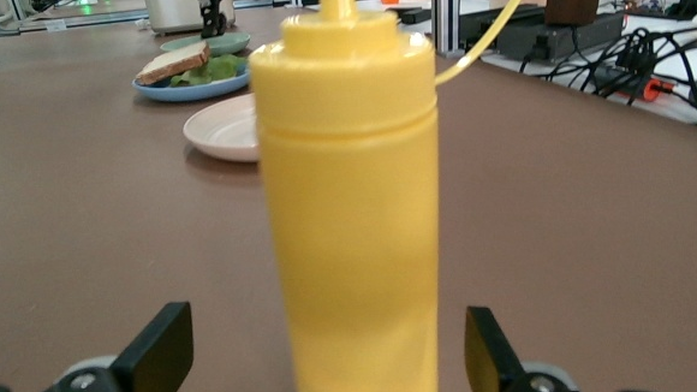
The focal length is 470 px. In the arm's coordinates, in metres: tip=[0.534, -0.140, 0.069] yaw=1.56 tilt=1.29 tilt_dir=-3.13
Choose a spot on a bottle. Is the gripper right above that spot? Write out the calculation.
Bottle: at (350, 216)
Where the gripper would land: (333, 315)
Offset right in the picture ~ 0.010 m
Offset up in the picture ~ -0.009 m, after correcting for the viewing angle (in raw pixels, the point is above the landing spot)
Picture right, in the arm's axes = (cos(yaw), sin(yaw)) = (cos(1.56), sin(1.56)) = (0.011, 1.000)
Picture up, in the arm's axes = (-sin(yaw), cos(yaw)) = (-1.000, 0.011)
Move = offset right * picture right + offset up * picture up = 0.010 * (0.011, 1.000) + (-0.009) * (-1.000, 0.011) = (0.009, 0.010) m
Target = tip + move = (0.534, -0.140) + (0.009, 0.010) = (0.543, -0.130) m
Length of the move = sqrt(0.009**2 + 0.010**2) = 0.013 m
Lined up (within 0.02 m)? 0.013 < 0.02, so yes
